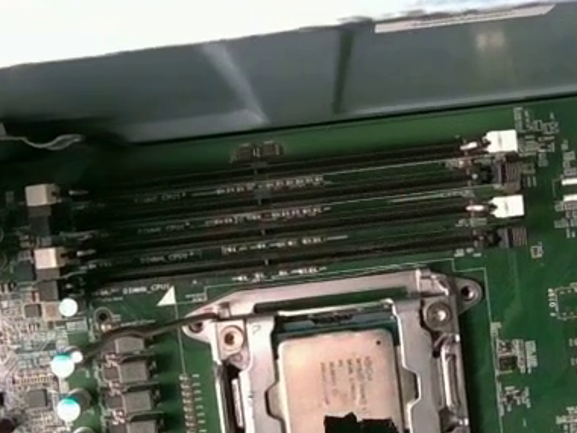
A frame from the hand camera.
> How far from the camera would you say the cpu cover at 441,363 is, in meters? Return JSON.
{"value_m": 0.201}
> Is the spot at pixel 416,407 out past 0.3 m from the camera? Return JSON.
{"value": false}
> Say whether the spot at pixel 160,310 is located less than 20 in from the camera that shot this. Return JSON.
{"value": true}
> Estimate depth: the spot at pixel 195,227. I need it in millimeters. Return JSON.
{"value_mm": 210}
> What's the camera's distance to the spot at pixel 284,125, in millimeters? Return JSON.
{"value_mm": 202}
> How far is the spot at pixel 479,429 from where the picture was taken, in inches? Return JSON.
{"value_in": 8.1}
